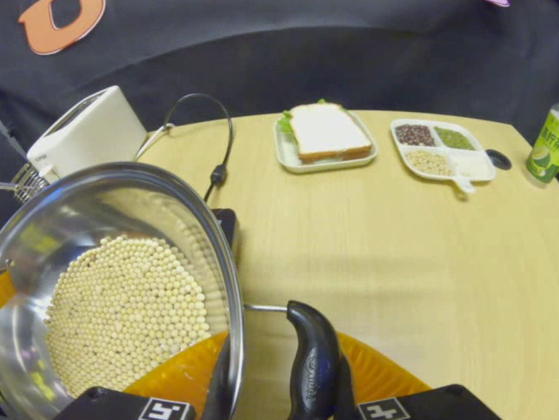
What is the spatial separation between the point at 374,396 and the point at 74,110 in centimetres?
63.6

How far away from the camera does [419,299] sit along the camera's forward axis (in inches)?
9.50

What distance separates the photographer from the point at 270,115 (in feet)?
1.736

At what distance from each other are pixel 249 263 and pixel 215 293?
0.128 m

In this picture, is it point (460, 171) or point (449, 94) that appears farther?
point (449, 94)

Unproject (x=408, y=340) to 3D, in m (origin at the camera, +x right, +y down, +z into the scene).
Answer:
(0.129, 0.143, 0.213)

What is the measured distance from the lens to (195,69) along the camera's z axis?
0.517m

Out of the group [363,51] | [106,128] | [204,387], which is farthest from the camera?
[363,51]

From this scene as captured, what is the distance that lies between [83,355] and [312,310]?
0.216 m

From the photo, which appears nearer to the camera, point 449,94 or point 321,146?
point 321,146

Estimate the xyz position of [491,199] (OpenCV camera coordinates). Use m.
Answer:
(0.318, -0.026, 0.310)

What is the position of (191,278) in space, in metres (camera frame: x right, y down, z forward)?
(-0.071, 0.062, 0.203)

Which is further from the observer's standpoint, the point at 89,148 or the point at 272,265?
the point at 89,148

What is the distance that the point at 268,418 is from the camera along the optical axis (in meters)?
0.178

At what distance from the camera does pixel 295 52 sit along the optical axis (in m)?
0.490

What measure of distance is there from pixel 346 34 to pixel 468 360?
0.655m

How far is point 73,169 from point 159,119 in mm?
346

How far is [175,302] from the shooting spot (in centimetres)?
19.1

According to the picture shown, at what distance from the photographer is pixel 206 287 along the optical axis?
19.0 cm

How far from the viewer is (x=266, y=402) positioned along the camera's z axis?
0.627 feet

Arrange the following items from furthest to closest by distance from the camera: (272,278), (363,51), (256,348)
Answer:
1. (363,51)
2. (272,278)
3. (256,348)

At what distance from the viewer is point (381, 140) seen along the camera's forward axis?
0.426 m

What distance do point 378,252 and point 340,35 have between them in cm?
50.7
